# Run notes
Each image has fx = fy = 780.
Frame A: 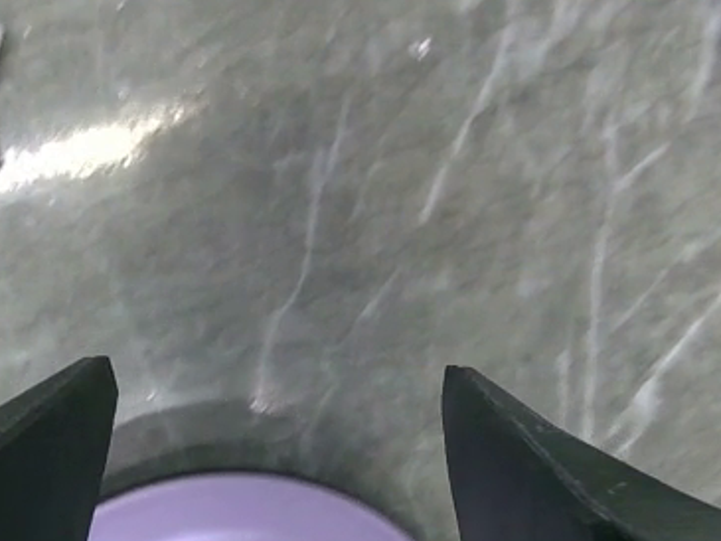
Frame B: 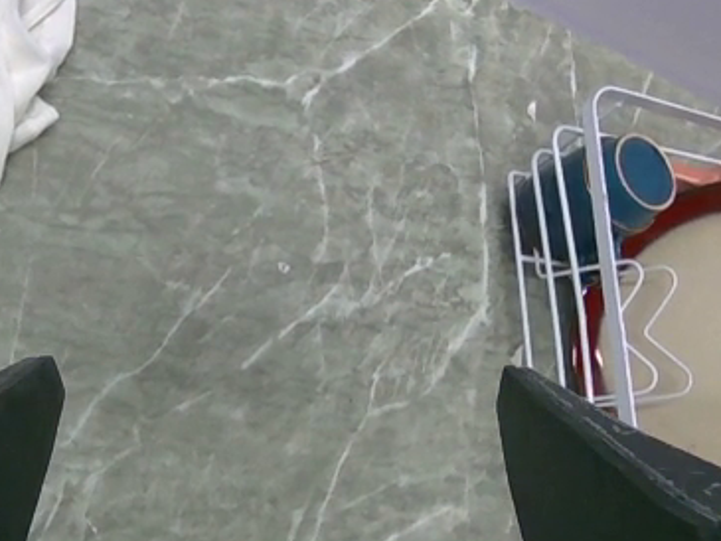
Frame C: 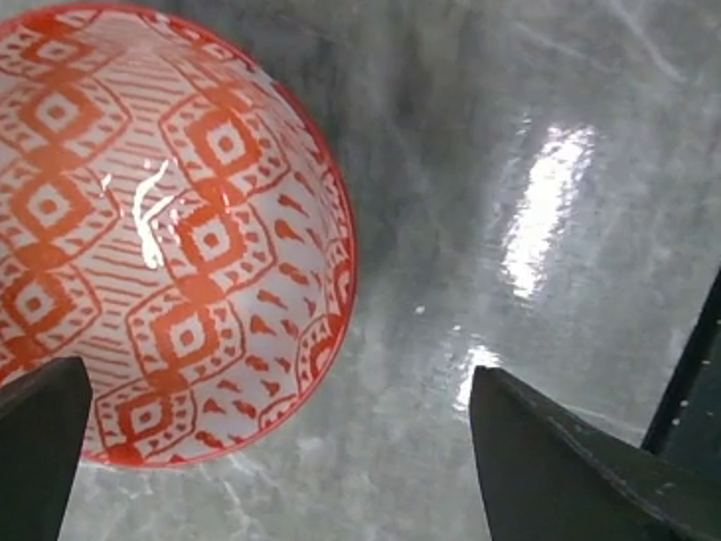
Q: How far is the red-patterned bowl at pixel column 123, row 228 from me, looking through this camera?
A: 23.1 cm
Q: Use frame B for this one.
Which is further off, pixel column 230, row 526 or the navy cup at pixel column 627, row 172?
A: the navy cup at pixel column 627, row 172
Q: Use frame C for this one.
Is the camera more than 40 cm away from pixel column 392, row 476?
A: nope
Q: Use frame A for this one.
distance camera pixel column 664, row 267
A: 33.9 cm
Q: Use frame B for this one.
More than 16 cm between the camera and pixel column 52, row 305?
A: yep
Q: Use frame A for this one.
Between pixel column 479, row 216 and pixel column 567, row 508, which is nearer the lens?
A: pixel column 567, row 508
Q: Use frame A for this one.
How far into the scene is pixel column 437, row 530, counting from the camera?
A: 33.3 cm
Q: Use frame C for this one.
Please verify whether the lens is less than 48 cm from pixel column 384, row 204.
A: yep
